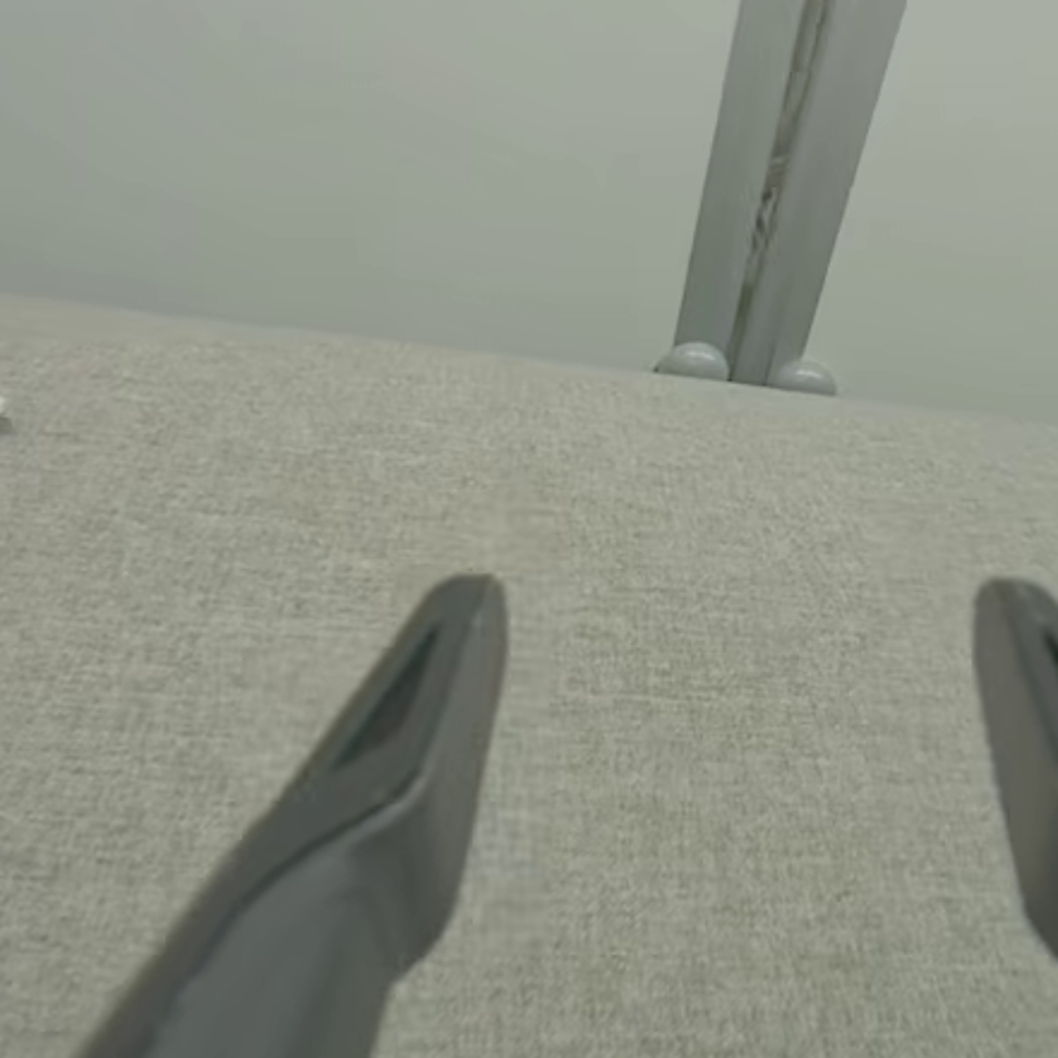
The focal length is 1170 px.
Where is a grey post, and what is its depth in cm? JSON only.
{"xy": [826, 37], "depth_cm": 57.7}
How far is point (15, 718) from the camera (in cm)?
19.2
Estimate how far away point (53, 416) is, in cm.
26.9
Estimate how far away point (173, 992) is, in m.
0.065
